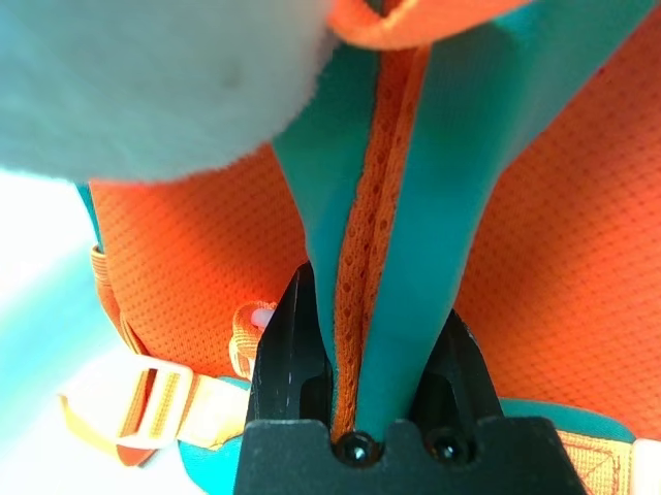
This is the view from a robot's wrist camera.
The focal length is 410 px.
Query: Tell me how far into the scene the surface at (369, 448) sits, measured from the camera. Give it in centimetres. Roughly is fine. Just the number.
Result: 6
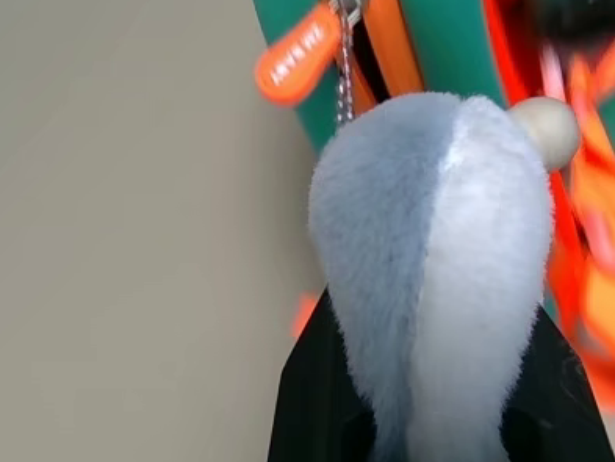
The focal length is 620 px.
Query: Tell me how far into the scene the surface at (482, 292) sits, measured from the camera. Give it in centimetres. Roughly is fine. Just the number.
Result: 8
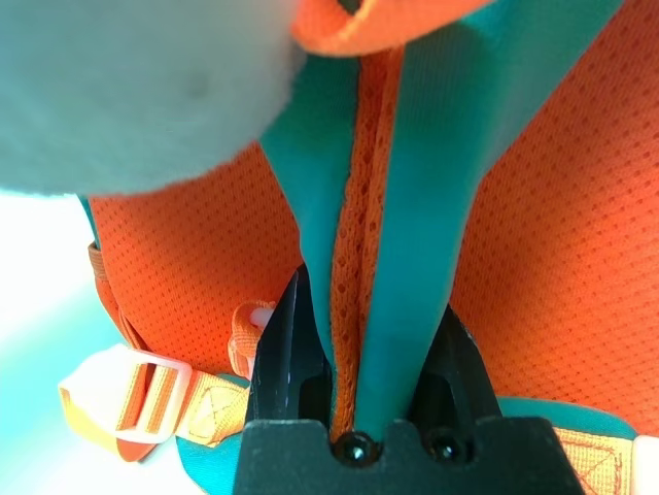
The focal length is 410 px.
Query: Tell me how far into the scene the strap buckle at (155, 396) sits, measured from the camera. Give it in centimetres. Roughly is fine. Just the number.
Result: 15
